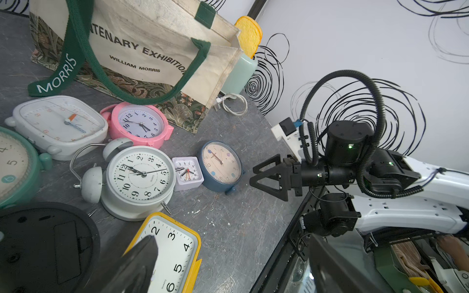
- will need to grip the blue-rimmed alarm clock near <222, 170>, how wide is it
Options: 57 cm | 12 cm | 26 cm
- 12 cm
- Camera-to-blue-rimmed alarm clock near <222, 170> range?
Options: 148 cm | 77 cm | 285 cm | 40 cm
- 40 cm
